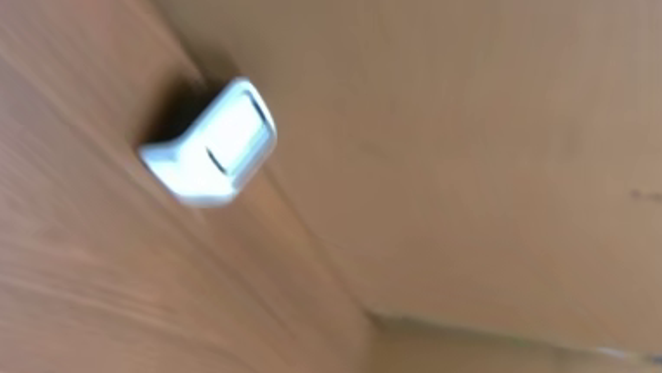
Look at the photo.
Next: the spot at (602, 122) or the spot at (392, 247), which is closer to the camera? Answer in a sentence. In this photo, of the spot at (602, 122) and the spot at (392, 247), the one closer to the camera is the spot at (602, 122).
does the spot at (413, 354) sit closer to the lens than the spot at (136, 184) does no
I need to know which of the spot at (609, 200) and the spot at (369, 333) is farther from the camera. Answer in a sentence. When the spot at (609, 200) and the spot at (369, 333) are compared by camera distance, the farther is the spot at (369, 333).
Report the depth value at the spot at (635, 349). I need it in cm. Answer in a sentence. The range from the camera to the spot at (635, 349) is 107.0 centimetres.
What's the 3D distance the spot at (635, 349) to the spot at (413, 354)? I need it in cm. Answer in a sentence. From the spot at (635, 349) to the spot at (413, 354) it is 49.7 centimetres.
